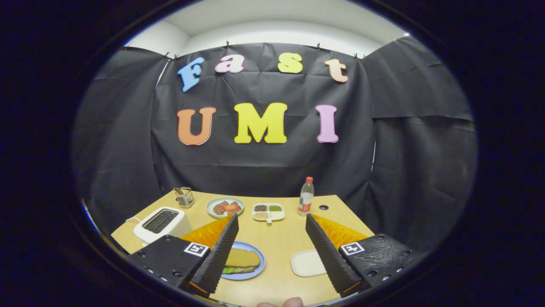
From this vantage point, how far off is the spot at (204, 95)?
I'd say 0.834 m.
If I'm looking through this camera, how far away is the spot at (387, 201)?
Roughly 0.699 m from the viewpoint.
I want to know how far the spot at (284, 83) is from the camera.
The camera is 0.862 m from the spot at (284, 83).
